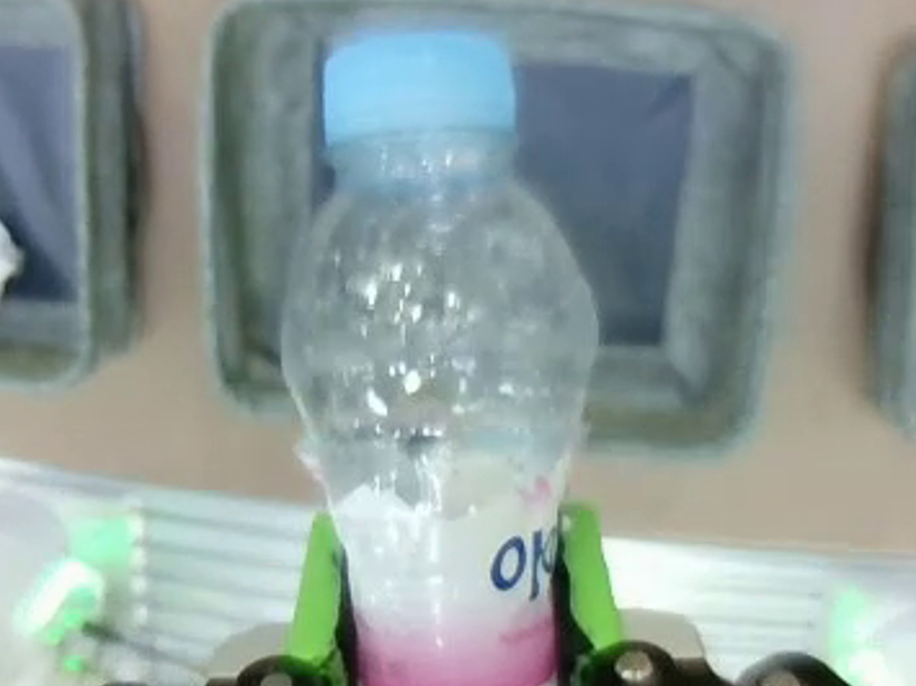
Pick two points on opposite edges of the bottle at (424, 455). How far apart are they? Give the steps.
True size ≈ 3.6 cm
Opposite edges: (308, 455), (568, 455)
Apparent size = 568 − 308 = 260 px
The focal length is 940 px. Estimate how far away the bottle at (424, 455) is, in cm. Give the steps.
Distance from the camera = focal length × true size / apparent size = 940 × 3.6 / 260 = 13.0 cm
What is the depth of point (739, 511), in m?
0.56
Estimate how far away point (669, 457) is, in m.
0.47
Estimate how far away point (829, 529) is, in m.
0.55
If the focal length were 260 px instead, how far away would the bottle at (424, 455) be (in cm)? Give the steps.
Distance from the camera = focal length × true size / apparent size = 260 × 3.6 / 260 = 3.6 cm
